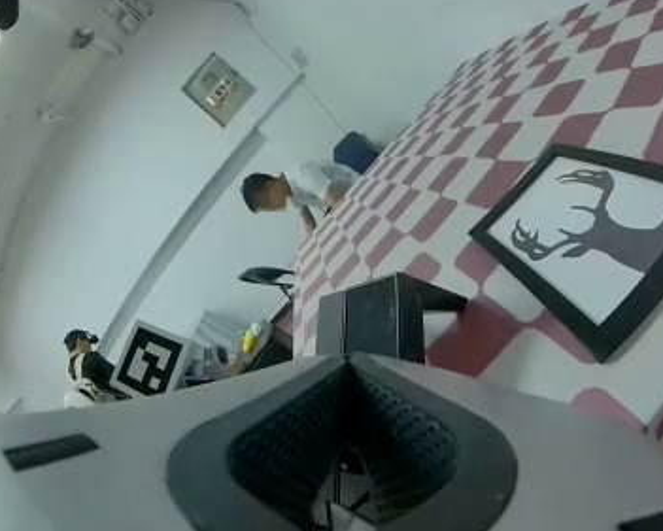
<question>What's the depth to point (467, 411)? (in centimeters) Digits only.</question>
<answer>6.9</answer>
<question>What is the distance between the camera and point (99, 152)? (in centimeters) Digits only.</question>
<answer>222.5</answer>
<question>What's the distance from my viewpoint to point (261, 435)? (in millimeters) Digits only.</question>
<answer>71</answer>
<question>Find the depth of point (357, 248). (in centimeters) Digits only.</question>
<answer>60.0</answer>
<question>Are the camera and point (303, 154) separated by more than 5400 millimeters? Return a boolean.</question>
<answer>false</answer>
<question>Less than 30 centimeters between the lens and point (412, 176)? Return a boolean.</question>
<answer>false</answer>
